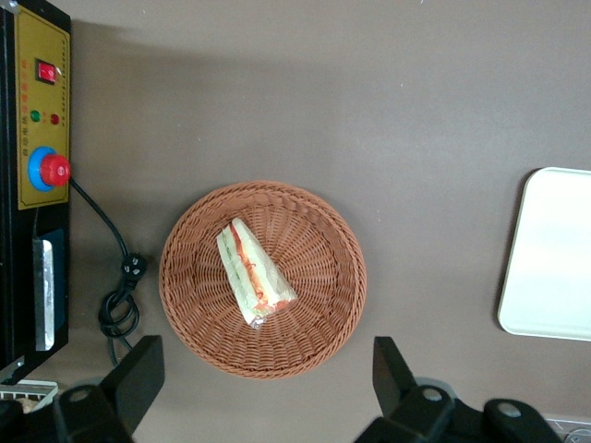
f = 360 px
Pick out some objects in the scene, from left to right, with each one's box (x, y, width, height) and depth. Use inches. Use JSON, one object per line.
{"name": "black yellow control box", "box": [0, 0, 71, 383], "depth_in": 17.1}
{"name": "white plastic crate", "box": [0, 380, 58, 32], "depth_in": 22.9}
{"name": "black power cord", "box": [69, 178, 78, 188], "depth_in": 21.1}
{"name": "brown wicker basket", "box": [160, 181, 207, 197], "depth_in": 21.5}
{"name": "wrapped sandwich", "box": [217, 218, 80, 111], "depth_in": 17.8}
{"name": "white tray", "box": [499, 168, 92, 173], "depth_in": 22.2}

